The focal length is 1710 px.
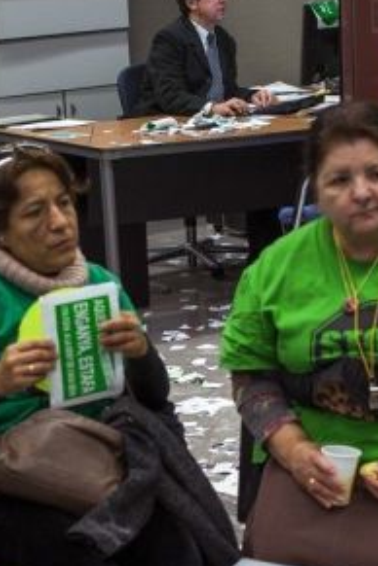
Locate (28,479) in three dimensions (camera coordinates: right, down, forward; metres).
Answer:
(-0.30, 0.37, 3.18)

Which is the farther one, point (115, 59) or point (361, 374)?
point (115, 59)

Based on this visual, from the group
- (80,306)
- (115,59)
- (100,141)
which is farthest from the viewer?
(115,59)

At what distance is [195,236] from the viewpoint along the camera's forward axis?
896cm

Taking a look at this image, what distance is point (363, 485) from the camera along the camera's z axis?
3.31m

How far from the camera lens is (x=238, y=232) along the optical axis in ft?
30.9

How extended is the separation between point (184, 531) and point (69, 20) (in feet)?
22.5

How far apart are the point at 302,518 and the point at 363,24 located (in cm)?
284

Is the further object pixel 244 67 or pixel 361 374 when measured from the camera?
pixel 244 67

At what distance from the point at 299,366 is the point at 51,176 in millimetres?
628

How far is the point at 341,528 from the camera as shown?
3286 millimetres

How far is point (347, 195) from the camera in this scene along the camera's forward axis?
3.31 meters

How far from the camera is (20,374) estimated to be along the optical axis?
321 centimetres

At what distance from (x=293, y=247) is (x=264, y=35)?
22.5 feet

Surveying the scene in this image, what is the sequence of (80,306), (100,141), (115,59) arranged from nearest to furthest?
(80,306) < (100,141) < (115,59)

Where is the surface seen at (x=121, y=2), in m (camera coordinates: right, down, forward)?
(-0.39, -1.63, 10.01)

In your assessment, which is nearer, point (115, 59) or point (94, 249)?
point (94, 249)

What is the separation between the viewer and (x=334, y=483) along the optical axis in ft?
10.8

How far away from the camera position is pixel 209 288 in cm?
829

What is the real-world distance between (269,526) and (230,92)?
544cm

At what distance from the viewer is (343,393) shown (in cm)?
334

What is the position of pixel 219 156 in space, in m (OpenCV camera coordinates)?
(0.13, -0.55, 7.43)

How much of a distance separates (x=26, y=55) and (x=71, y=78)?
0.33 m
